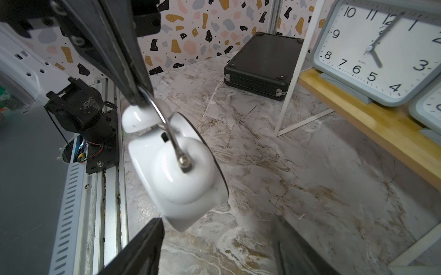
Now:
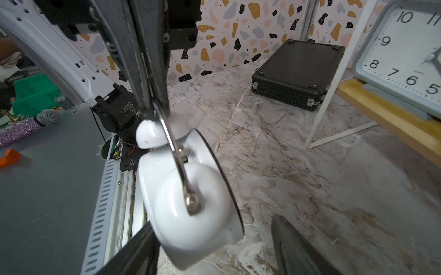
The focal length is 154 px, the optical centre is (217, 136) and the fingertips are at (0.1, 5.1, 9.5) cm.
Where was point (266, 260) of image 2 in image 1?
[243, 243]
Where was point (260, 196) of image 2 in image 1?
[235, 184]
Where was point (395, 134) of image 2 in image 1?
[346, 118]
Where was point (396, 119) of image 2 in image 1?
[346, 104]
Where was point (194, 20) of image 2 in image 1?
[155, 5]
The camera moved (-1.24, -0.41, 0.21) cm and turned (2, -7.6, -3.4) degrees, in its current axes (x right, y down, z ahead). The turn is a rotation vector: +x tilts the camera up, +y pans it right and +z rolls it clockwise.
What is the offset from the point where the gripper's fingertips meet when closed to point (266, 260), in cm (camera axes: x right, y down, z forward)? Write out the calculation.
Same point in image 1: (243, 243)
Lens distortion: small
Corrected for the turn = (243, 243) rotated by (-2, 7.6, 3.4) degrees = (259, 257)
Shift in x = 259 - 266 = -7 px, too small to triangulate
Estimated depth ≈ 25.4 cm
Right of the camera ≈ 8.1 cm
Down from the camera ≈ 19.1 cm
From the fingertips = (right, down, depth) - fingertips = (8.1, 19.1, 25.4) - (0.1, 5.1, 9.5) = (8.0, 14.0, 15.9) cm
Would closing now pinch that exact spot? no
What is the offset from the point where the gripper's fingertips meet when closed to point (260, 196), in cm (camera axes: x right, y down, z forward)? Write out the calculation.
Same point in image 1: (235, 184)
Lens distortion: small
Corrected for the turn = (235, 184) rotated by (-2, 7.6, 3.4) degrees = (253, 193)
Shift in x = 253 - 260 = -7 px, too small to triangulate
Estimated depth ≈ 32.0 cm
Right of the camera ≈ 8.9 cm
Down from the camera ≈ 11.5 cm
From the fingertips = (right, down, depth) - fingertips = (8.9, 11.5, 32.0) - (0.1, 5.1, 9.5) = (8.8, 6.4, 22.5) cm
Would closing now pinch that exact spot? no
